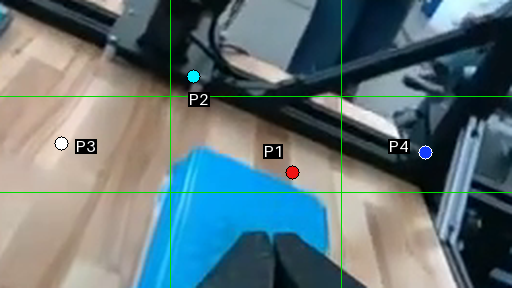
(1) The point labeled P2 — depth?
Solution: 73.7 centimeters.
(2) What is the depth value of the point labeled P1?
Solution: 69.5 centimeters.
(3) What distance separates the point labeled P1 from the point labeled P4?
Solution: 20.0 centimeters.
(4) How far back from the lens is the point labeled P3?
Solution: 54.5 centimeters.
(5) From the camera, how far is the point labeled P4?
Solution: 79.5 centimeters.
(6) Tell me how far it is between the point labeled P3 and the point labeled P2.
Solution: 22.8 centimeters.
